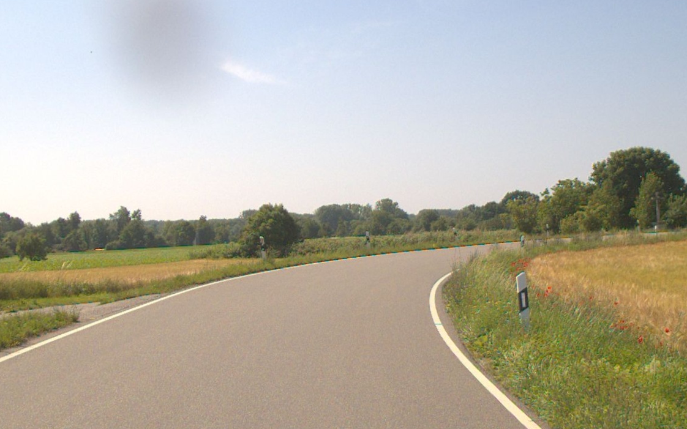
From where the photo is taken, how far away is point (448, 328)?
16.0 meters

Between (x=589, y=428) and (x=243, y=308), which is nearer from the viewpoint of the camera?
(x=589, y=428)

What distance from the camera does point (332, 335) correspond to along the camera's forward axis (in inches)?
582

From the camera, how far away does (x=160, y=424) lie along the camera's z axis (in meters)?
7.96

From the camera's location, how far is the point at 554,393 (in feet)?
28.4

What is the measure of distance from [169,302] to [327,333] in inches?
246

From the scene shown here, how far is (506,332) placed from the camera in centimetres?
1246

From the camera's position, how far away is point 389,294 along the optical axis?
2309cm

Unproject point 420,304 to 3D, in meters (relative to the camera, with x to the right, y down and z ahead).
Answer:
(1.58, 1.76, 20.23)

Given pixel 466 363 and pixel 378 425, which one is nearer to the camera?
pixel 378 425

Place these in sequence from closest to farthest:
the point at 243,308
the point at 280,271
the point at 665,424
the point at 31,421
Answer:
1. the point at 665,424
2. the point at 31,421
3. the point at 243,308
4. the point at 280,271

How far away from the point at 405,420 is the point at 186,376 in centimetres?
319

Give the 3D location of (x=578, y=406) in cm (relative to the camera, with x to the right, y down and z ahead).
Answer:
(190, 148, 797)

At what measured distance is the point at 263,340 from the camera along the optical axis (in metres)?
14.0

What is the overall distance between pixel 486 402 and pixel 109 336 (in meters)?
6.79

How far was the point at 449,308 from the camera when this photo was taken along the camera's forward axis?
1891cm

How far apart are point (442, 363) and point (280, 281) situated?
15.9 m

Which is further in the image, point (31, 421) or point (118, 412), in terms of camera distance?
point (118, 412)

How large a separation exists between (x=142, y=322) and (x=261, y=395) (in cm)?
734

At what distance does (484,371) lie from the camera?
11265 mm

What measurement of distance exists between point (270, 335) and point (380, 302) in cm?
659

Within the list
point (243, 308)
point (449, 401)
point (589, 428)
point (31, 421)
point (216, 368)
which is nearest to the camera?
point (589, 428)

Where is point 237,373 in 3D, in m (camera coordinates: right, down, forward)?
(-1.17, 1.67, 10.89)
